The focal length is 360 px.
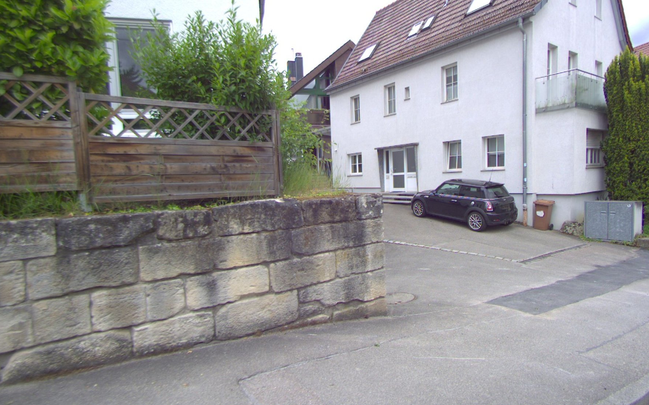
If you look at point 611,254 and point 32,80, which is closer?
point 32,80

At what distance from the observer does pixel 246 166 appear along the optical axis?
149 inches

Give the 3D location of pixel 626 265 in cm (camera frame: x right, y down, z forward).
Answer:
(645, 130, 764)

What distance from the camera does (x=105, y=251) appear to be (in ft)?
8.81

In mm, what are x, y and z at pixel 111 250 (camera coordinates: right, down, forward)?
(-1582, 340, 2691)

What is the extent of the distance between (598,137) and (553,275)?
8.67 meters

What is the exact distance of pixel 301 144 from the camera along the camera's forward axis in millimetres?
5275

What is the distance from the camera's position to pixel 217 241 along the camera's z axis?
10.2ft

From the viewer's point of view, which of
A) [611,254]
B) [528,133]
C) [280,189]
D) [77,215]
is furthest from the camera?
[528,133]

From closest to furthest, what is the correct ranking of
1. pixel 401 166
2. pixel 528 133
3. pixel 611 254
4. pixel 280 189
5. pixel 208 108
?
pixel 208 108, pixel 280 189, pixel 611 254, pixel 528 133, pixel 401 166

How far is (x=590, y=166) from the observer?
11933 mm

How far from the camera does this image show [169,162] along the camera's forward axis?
338cm

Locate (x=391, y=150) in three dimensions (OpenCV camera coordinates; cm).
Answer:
(324, -242, 1731)

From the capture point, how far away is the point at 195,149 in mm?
3459

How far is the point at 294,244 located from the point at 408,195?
41.8 feet

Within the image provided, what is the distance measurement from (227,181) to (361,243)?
5.15 feet

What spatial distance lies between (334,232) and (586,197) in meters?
10.3

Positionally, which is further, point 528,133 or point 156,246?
point 528,133

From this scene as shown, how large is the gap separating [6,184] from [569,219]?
13107 millimetres

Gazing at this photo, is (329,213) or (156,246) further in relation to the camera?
(329,213)

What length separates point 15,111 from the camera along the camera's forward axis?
3.22 meters

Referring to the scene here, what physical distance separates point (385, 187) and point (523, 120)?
6786 mm

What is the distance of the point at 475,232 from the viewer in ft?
34.8
